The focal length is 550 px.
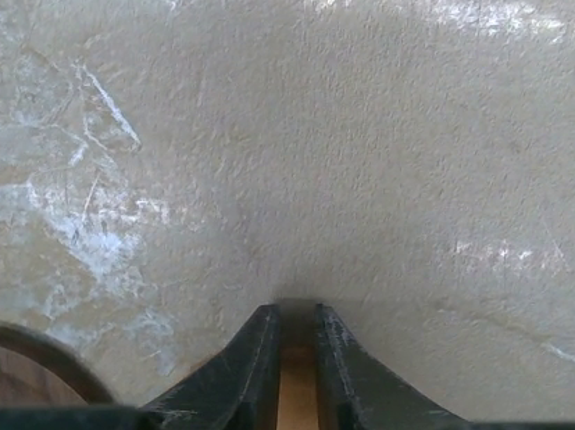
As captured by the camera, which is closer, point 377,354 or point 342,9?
point 342,9

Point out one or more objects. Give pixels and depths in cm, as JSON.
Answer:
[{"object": "table", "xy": [402, 119], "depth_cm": 13.4}]

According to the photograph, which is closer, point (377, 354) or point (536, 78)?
point (536, 78)

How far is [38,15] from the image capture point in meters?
0.138

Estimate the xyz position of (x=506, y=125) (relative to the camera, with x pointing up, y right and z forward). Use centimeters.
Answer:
(2.1, 5.2, 13.1)

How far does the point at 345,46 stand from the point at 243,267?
62 millimetres

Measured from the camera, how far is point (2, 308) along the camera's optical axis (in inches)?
6.36

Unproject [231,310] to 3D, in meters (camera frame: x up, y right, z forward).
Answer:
(-0.027, -0.016, 0.152)

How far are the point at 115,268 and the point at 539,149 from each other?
115 mm

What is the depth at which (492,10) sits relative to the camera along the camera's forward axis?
0.125 meters

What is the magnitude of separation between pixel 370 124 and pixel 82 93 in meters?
0.073

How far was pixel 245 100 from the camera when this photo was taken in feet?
0.450

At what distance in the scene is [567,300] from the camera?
14.0 cm

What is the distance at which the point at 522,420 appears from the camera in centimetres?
3.2

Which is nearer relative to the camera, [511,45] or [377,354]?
[511,45]

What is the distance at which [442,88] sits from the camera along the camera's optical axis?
0.131 meters

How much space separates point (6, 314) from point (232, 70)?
0.325ft

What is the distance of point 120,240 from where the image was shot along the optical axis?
15.1 centimetres
